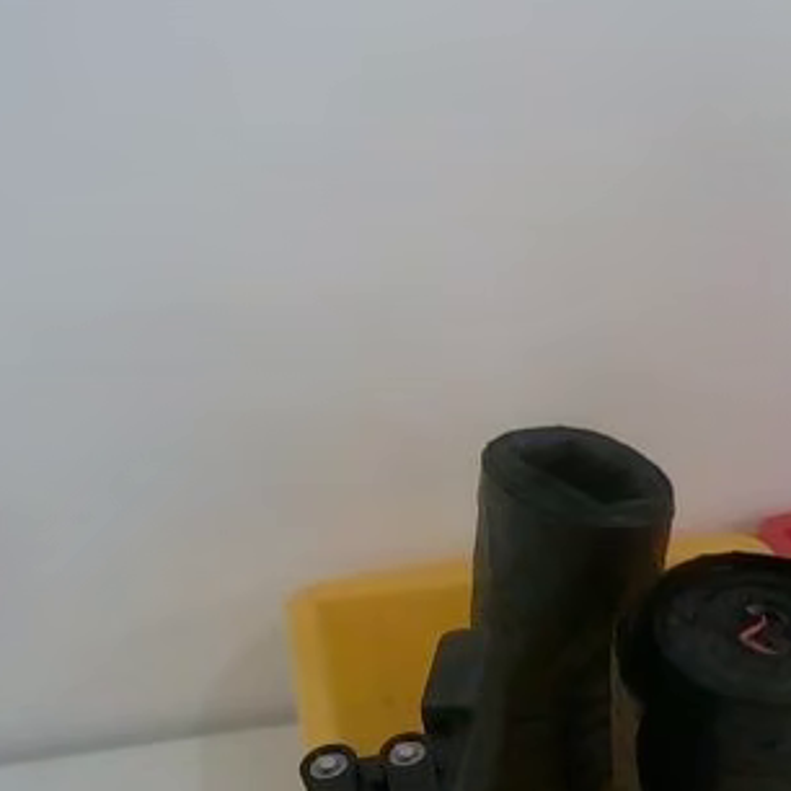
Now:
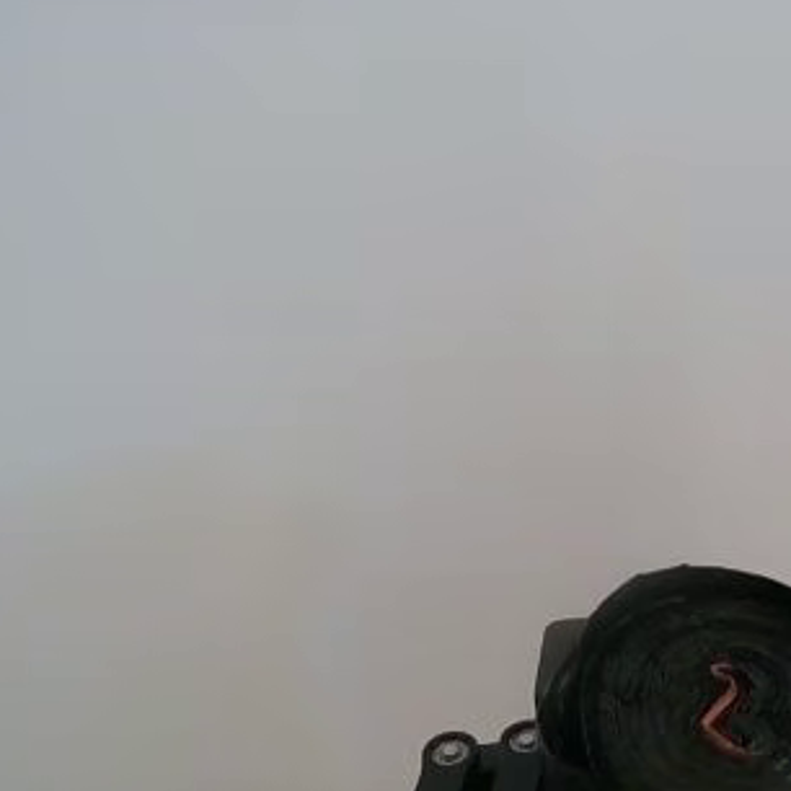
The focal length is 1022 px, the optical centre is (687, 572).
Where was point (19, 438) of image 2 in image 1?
out of view
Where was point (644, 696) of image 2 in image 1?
moved
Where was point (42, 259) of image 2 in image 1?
out of view
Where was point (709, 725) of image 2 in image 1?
moved
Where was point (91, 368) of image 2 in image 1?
out of view
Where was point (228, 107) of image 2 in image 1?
out of view
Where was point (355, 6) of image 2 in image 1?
out of view
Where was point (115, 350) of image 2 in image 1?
out of view
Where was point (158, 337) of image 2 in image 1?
out of view
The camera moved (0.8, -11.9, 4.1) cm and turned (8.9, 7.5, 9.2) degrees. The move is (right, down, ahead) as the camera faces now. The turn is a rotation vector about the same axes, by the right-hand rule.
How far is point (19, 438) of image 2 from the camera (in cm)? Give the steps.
Match in image 1: out of view, so can't triangulate
Depth ≈ 23.6 cm
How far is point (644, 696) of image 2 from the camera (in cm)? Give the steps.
Match in image 1: it moved, so can't triangulate
Depth ≈ 14.6 cm
